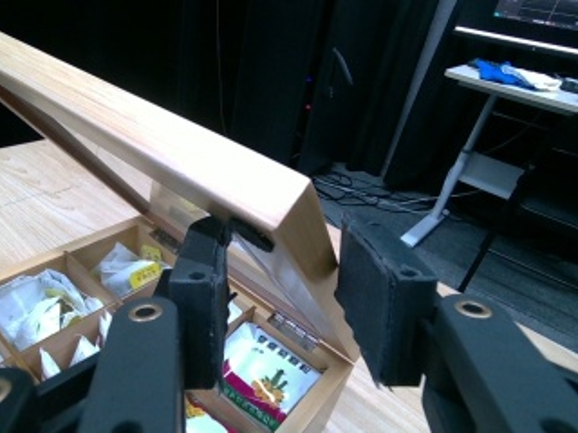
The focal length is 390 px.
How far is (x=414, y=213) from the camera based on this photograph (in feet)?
7.11

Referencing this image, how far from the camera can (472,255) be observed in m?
1.93

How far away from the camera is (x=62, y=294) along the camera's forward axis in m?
0.27

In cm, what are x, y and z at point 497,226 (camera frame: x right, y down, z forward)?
(75.0, 3.6, 149.9)

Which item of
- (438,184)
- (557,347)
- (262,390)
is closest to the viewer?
(262,390)

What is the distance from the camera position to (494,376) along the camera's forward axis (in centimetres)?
5.6

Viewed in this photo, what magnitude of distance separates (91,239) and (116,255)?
2.5 cm

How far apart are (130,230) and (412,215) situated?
197.7 cm

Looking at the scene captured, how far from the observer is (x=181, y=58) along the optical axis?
1.37 meters

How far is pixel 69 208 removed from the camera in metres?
0.46

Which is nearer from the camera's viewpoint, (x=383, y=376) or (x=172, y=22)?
(x=383, y=376)

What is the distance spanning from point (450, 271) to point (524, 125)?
0.71m

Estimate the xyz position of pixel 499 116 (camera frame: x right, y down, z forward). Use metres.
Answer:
(0.912, -0.439, 1.805)

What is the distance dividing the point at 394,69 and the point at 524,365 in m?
2.13

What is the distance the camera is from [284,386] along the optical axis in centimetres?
24.7

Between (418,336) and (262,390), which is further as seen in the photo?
(262,390)

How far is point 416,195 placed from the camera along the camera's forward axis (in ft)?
7.46

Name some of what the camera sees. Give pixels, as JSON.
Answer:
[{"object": "raised lid", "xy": [139, 127]}]
